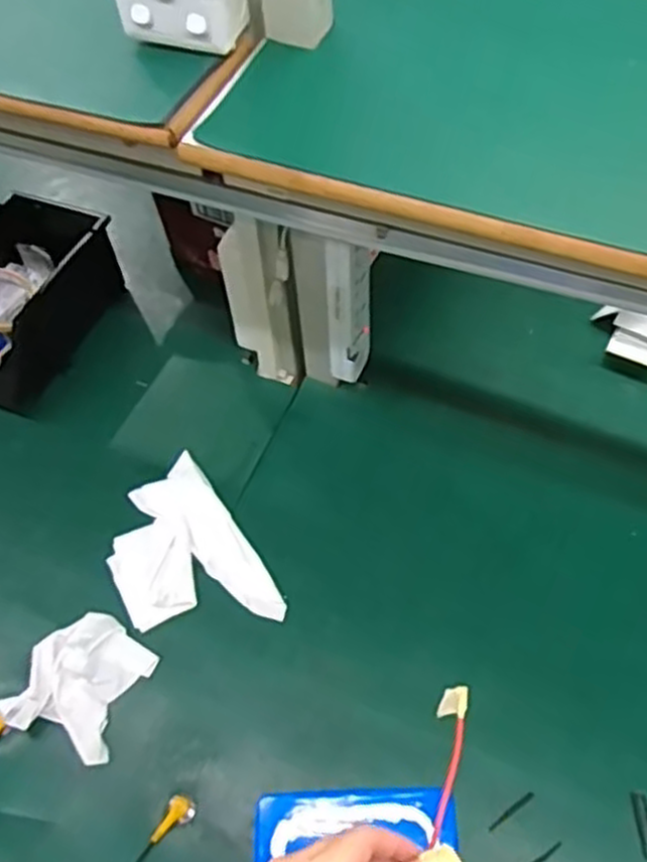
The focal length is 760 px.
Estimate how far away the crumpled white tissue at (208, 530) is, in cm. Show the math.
Opposite edges: (176, 461), (283, 620)
Real size: about 20.5 cm
Size in pixels = sqrt((283 - 176)^2 + (620 - 461)^2) = 192 px
Distance from the camera = focal length * real size / size in pixels = 760 * 20.5 / 192 = 81.1 cm
